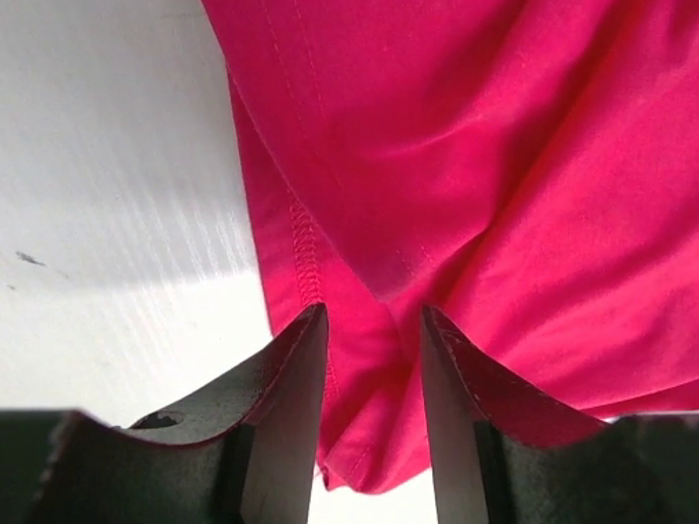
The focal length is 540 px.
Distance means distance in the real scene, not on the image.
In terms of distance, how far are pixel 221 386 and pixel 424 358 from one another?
0.169ft

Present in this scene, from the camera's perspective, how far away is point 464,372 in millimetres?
92

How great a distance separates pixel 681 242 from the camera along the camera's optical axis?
177 millimetres

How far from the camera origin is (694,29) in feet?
0.386

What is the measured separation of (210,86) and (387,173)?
5.1 centimetres

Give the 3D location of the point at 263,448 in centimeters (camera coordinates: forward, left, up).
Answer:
(6.6, 1.1, -2.3)

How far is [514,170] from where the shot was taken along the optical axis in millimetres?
151

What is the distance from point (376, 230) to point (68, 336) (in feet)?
0.364

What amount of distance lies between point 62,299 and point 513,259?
0.143m

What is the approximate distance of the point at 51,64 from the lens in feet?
0.405

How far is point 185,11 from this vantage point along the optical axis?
120mm

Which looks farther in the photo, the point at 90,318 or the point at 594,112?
the point at 90,318

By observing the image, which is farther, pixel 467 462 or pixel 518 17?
pixel 518 17

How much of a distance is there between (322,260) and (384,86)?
2.43 inches

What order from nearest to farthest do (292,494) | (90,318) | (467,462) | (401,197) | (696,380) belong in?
(467,462) → (292,494) → (401,197) → (90,318) → (696,380)

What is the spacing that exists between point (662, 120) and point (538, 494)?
0.144 metres

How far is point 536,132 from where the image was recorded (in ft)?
0.474

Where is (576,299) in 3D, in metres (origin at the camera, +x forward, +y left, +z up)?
(0.191, -0.082, -0.014)

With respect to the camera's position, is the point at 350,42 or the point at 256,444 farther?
the point at 350,42

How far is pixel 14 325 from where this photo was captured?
0.175 metres

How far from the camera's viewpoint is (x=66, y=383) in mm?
198

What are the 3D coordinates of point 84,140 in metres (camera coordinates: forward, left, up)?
(0.137, 0.067, 0.031)

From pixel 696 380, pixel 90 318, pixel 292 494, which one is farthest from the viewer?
pixel 696 380
